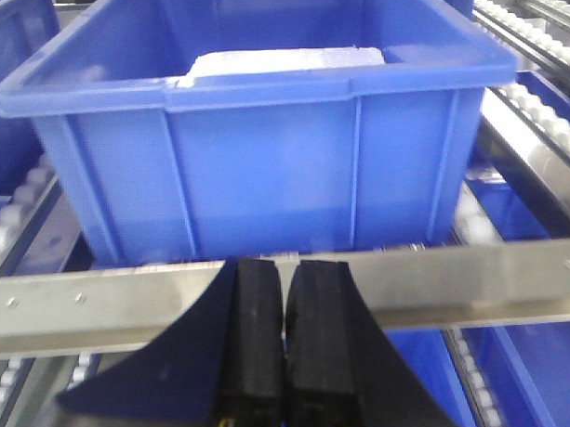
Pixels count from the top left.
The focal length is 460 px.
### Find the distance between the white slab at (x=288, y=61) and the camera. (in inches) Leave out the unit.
22.8

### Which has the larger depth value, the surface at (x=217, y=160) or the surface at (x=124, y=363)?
surface at (x=217, y=160)

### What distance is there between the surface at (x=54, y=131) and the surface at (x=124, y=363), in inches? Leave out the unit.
11.9

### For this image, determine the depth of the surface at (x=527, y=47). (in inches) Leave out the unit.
34.9

